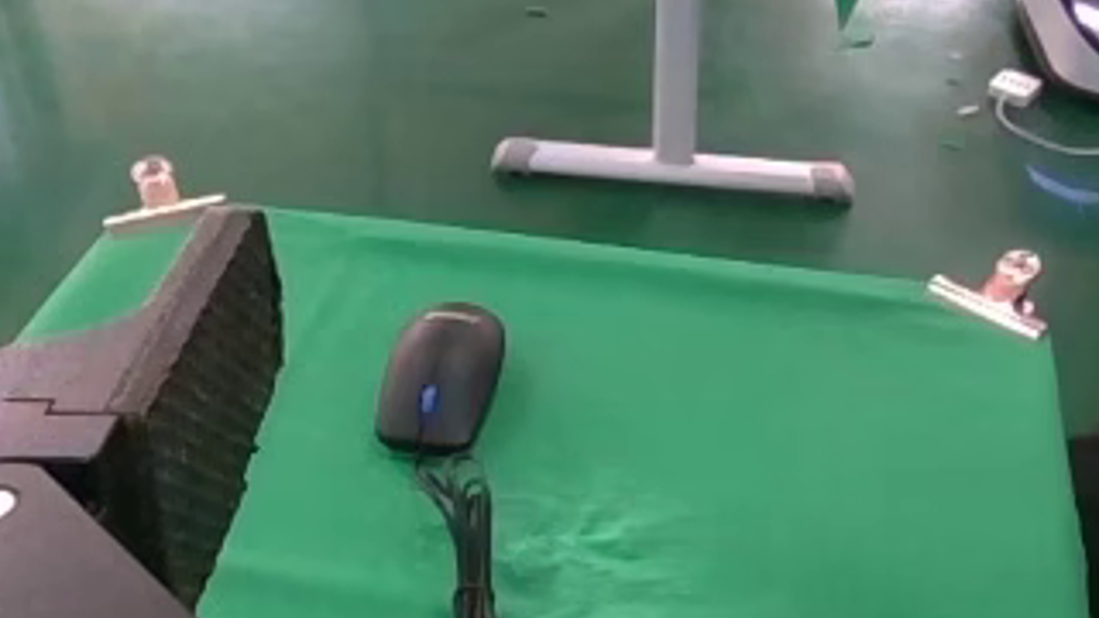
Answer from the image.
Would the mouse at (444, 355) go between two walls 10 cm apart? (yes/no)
Yes.
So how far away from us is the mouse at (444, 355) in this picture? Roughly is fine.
Approx. 80 cm.
